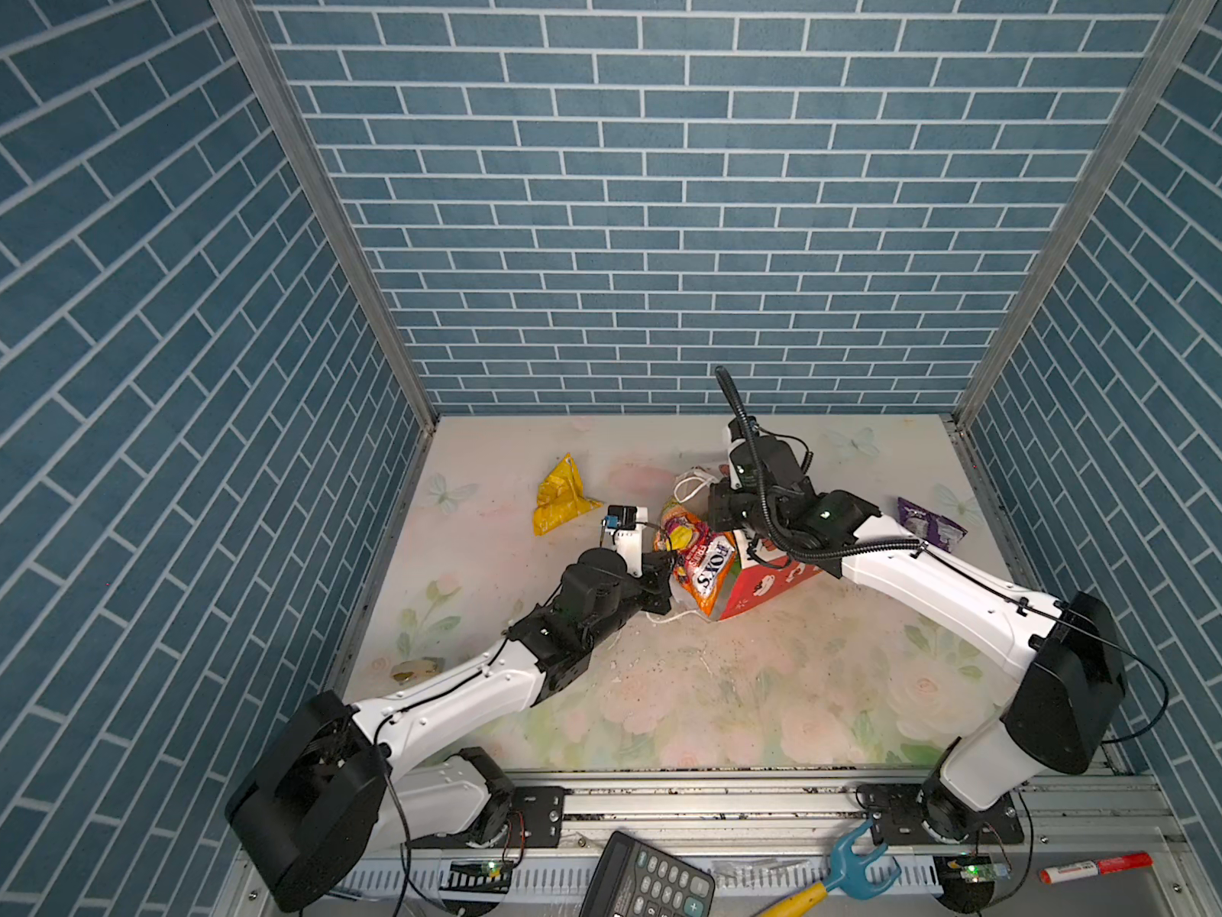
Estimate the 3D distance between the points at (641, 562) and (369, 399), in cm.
68.4
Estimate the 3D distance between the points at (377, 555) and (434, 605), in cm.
21.3
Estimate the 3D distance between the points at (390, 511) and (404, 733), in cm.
78.7
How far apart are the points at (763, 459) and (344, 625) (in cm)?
81.9
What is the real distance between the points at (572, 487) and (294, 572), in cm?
44.4
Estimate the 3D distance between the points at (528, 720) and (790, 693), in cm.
39.8
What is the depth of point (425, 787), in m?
0.56
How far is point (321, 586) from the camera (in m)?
0.90
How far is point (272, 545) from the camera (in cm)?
79.3
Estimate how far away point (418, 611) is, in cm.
95.5
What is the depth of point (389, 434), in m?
1.15
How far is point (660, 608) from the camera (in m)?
0.73
